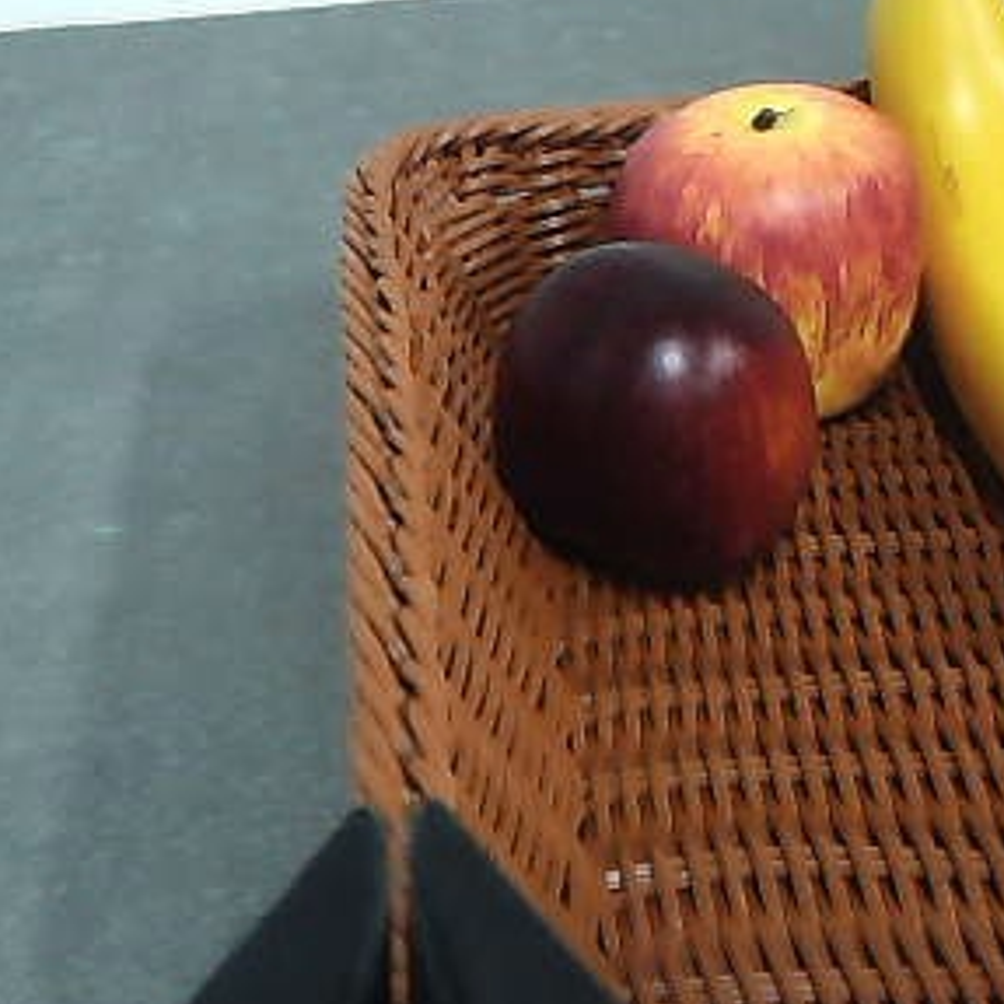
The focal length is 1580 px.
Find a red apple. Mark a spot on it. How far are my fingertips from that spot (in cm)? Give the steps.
Where the fingertips would meet: pixel (413, 852), depth ~ 12.3 cm
Red apple: pixel (788, 180), depth ~ 32.8 cm
Forward = object depth - fingertip depth = 32.8 - 12.3 = 20.5 cm
Right of the fingertips ~ 7.9 cm
Down from the fingertips ~ -9.0 cm
Straight-line distance = sqrt(forward**2 + right**2 + down**2) = sqrt(20.5**2 + 7.9**2 + (-9.0)**2) = 23.7 cm
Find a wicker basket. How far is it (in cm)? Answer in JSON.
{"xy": [998, 904], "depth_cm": 25.0}
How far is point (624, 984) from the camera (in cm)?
24.2
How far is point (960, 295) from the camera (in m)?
0.337
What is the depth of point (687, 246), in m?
0.331
